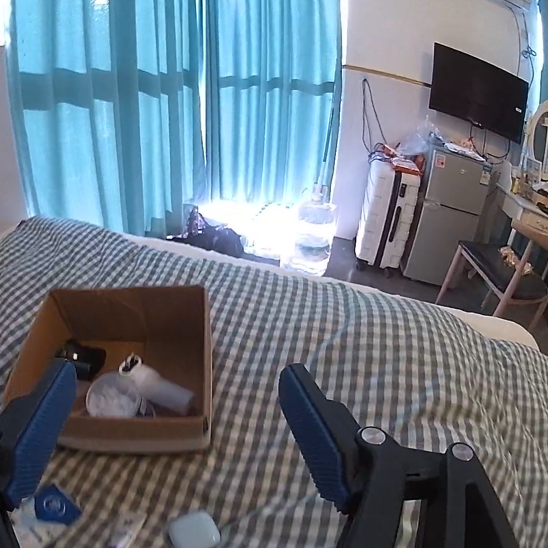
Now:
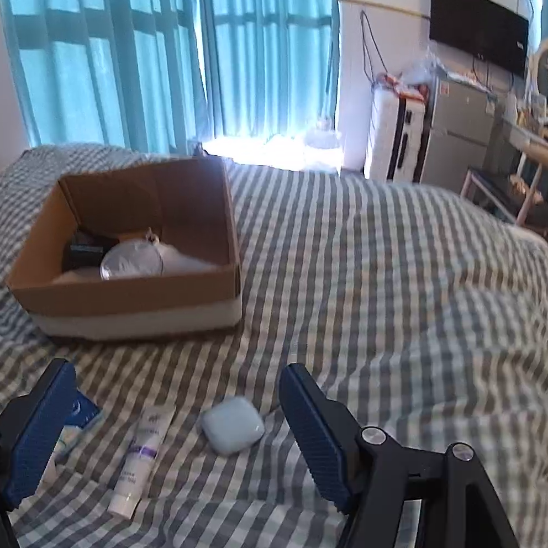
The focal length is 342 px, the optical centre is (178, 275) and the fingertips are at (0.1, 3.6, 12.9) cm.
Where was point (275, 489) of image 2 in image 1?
out of view
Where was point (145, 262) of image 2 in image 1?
[125, 399]
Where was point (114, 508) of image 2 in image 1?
out of view
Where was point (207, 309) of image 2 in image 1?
[178, 440]
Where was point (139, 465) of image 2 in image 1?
out of view
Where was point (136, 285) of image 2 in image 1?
[116, 424]
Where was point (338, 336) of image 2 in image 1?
[294, 464]
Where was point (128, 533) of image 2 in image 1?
out of view
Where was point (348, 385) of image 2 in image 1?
[295, 512]
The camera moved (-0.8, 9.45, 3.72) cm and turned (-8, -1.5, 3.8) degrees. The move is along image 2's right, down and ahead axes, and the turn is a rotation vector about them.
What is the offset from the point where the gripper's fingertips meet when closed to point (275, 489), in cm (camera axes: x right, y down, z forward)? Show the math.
Same point in image 1: out of view, so can't triangulate
Depth by eye ≈ 20.8 cm
Right of the camera ≈ 7.1 cm
Down from the camera ≈ 15.7 cm
From the fingertips = (right, down, depth) − fingertips = (7.1, 15.7, 20.8) − (0.1, 3.6, 12.9) = (7.0, 12.1, 7.9) cm
If I closed now, would that point be between the fingertips? no
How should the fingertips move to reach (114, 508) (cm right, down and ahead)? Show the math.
Same point in image 1: out of view, so can't triangulate
Depth by eye ≈ 21.6 cm
Right of the camera ≈ -5.0 cm
Down from the camera ≈ 18.0 cm
From the fingertips = (right, down, depth) − fingertips = (-5.0, 18.0, 21.6) − (0.1, 3.6, 12.9) = (-5.1, 14.4, 8.7) cm
If I closed now, would that point be between the fingertips? no
